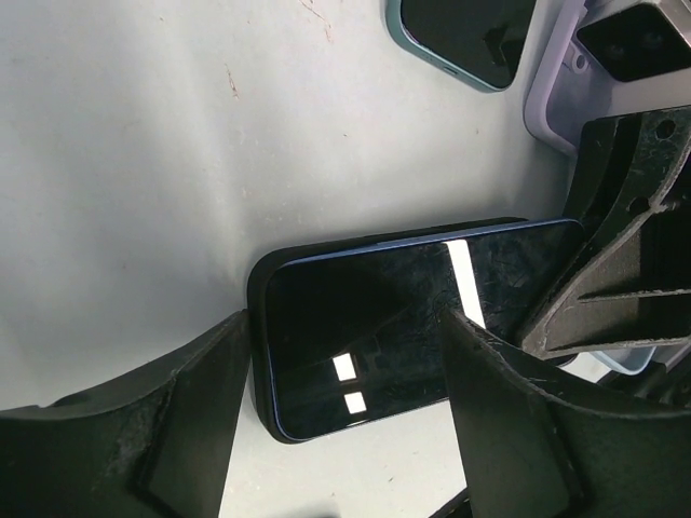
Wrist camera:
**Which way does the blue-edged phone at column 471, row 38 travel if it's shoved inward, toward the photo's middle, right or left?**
Left.

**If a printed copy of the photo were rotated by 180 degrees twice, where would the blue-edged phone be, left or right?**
Right.

